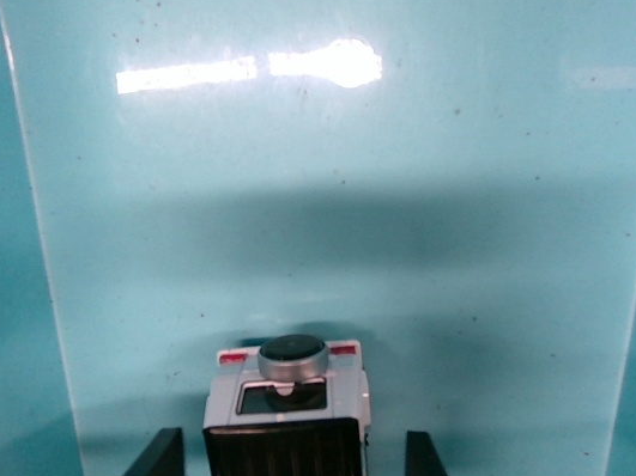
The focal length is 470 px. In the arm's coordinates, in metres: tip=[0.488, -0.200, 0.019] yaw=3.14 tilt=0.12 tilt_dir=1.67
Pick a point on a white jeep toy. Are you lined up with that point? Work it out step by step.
White jeep toy: at (291, 453)
Spot straight below the gripper: (298, 450)
Error right in the picture ≈ 0.000 m
Error up in the picture ≈ 0.021 m
Picture right, in the arm's axes = (cos(yaw), sin(yaw)) = (cos(3.14), sin(3.14)) = (-1.000, 0.002)
Picture up, in the arm's axes = (-sin(yaw), cos(yaw)) = (-0.002, -1.000)
Move = error right × picture right + error up × picture up = 0.000 × (-1.000, 0.002) + 0.021 × (-0.002, -1.000) = (0.000, -0.021) m
Goal = tip + move = (0.488, -0.200) + (0.000, -0.021) = (0.488, -0.221) m
Distance to move = √(0.000² + (-0.021)²) = 0.021 m
Lined up (within 0.02 m)? 0.021 ≥ 0.02, so no
